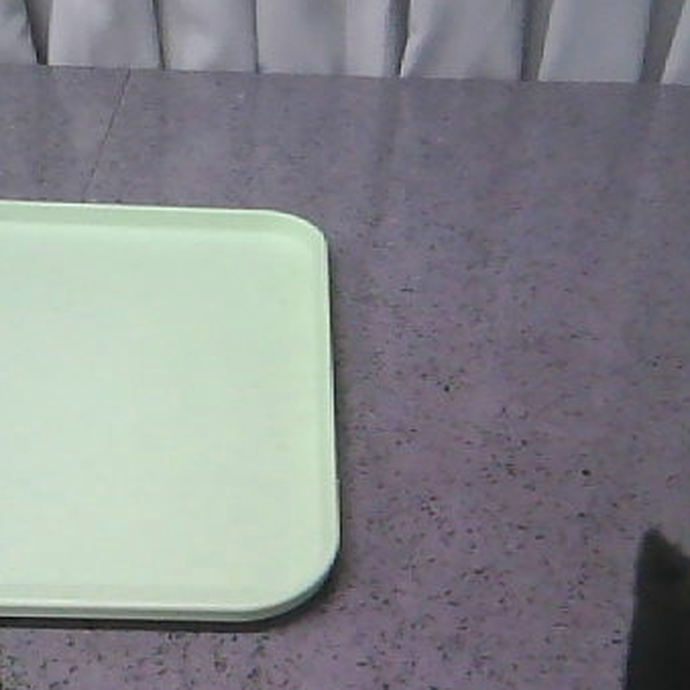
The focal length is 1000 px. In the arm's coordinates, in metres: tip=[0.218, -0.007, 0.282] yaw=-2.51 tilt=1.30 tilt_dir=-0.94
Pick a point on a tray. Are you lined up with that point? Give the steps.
Tray: pixel (62, 404)
Going straight down, the gripper lands: below the picture
Offset right in the picture ≈ -0.098 m
Offset up in the picture ≈ 0.251 m
Picture right, in the arm's axes = (cos(yaw), sin(yaw)) = (cos(-2.51), sin(-2.51)) = (-0.807, -0.590)
Picture up, in the arm's axes = (-sin(yaw), cos(yaw)) = (0.590, -0.807)
Move = offset right × picture right + offset up × picture up = -0.098 × (-0.807, -0.590) + 0.251 × (0.590, -0.807) = (0.227, -0.145) m
Target = tip + move = (0.218, -0.007) + (0.227, -0.145) = (0.445, -0.152) m
Length of the move = √(0.227² + (-0.145)²) = 0.269 m
Lined up (within 0.02 m)? 0.269 ≥ 0.02, so no
